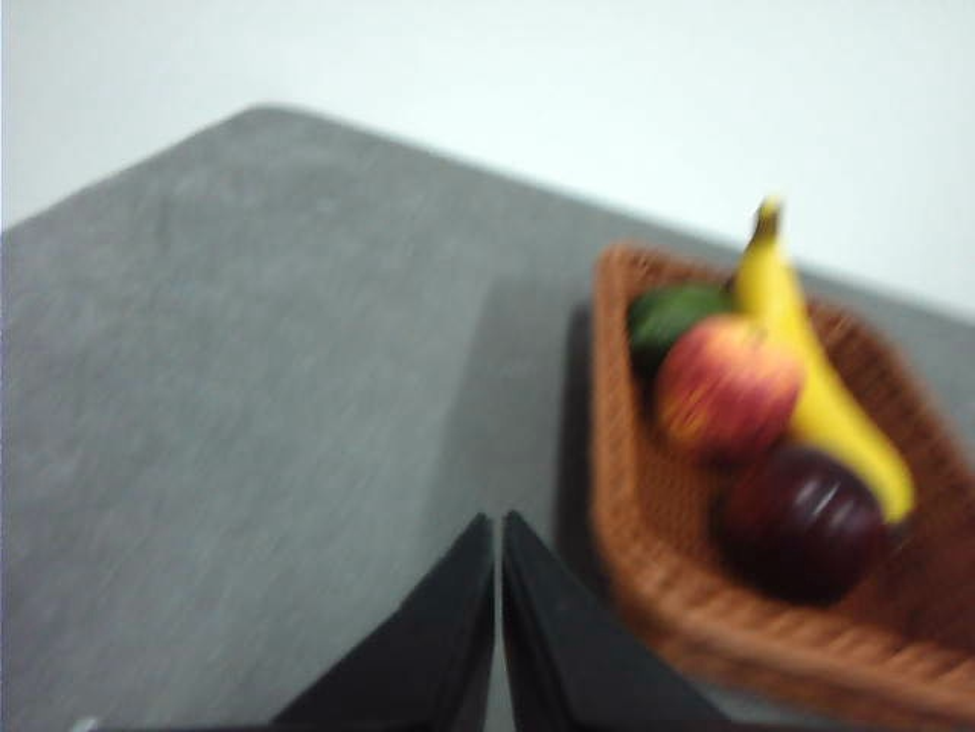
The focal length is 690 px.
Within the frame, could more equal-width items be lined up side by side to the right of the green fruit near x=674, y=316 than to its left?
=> no
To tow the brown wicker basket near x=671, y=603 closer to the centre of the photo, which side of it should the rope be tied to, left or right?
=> left
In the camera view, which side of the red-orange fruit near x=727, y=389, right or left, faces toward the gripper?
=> left
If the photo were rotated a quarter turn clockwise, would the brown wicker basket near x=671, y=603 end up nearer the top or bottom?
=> bottom
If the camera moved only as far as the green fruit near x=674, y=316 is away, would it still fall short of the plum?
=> no
